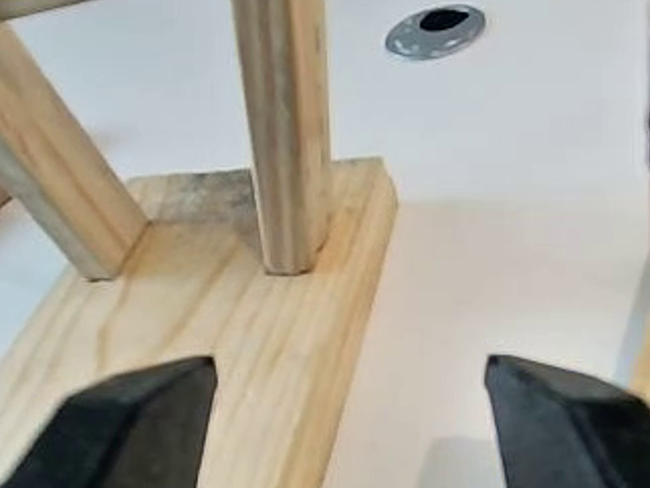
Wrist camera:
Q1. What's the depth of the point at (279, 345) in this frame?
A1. The camera is 201mm from the point at (279, 345).

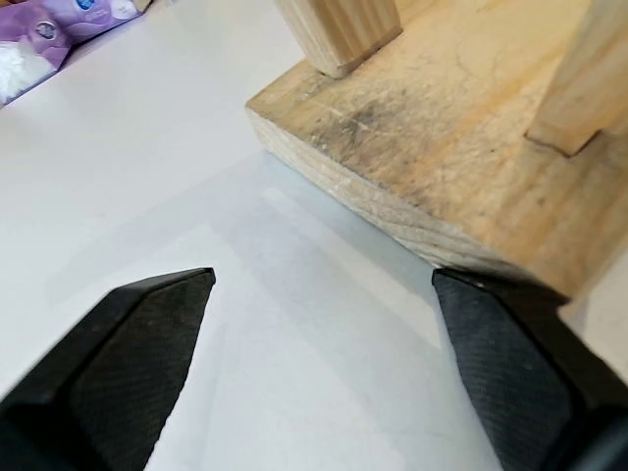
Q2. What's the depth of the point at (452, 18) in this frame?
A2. The camera is 124mm from the point at (452, 18).

